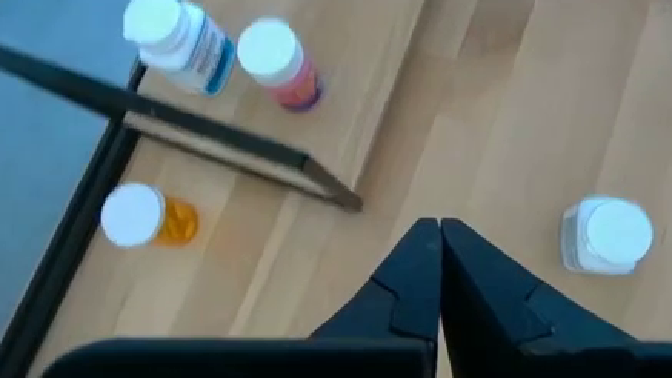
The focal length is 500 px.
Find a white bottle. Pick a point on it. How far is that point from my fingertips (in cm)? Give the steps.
Where the fingertips would meet: at (437, 248), depth ≈ 11.0 cm
White bottle: at (183, 43), depth ≈ 32.8 cm
Ahead = object depth - fingertip depth = 32.8 - 11.0 = 21.8 cm
Right of the fingertips ≈ -14.7 cm
Down from the fingertips ≈ -9.7 cm
Straight-line distance = √(ahead² + right² + down²) = √(21.8² + (-14.7)² + (-9.7)²) = 28.0 cm
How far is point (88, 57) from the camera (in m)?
1.360
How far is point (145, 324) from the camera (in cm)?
40.2
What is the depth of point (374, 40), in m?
0.390
